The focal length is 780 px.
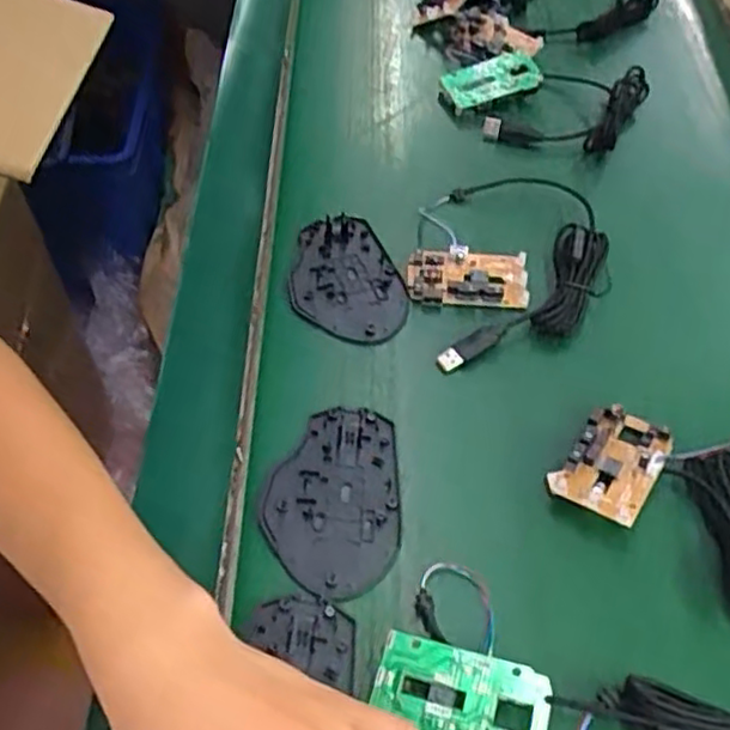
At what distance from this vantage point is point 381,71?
714 mm

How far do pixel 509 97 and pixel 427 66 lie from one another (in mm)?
92

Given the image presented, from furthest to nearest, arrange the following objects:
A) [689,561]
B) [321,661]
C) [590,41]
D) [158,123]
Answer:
[158,123], [590,41], [689,561], [321,661]

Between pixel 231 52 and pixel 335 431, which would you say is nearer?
pixel 335 431

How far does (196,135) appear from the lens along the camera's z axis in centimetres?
153.8

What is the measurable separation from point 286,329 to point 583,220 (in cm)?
22.9

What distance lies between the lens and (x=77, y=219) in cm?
140.6

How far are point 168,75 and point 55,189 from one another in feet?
1.302

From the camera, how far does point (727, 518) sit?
0.420 m

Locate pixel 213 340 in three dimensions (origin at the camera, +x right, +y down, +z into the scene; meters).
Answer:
(-0.102, -0.017, 0.522)

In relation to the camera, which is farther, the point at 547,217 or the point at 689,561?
the point at 547,217

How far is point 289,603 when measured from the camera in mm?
386

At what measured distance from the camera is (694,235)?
0.625 metres

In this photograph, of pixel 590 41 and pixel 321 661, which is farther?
pixel 590 41

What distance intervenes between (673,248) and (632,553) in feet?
0.983

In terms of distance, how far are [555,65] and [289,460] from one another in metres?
0.483

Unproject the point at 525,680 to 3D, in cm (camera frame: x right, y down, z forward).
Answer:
(7.4, 14.4, 35.5)

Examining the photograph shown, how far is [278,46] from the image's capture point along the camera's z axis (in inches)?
29.15

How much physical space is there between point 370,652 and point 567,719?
0.097 meters

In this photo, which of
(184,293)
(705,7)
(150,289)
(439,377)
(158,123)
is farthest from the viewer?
(158,123)

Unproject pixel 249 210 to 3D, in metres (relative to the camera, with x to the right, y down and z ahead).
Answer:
(-0.087, -0.116, 0.584)

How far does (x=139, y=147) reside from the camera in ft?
5.300

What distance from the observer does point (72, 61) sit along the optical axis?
83.4 cm
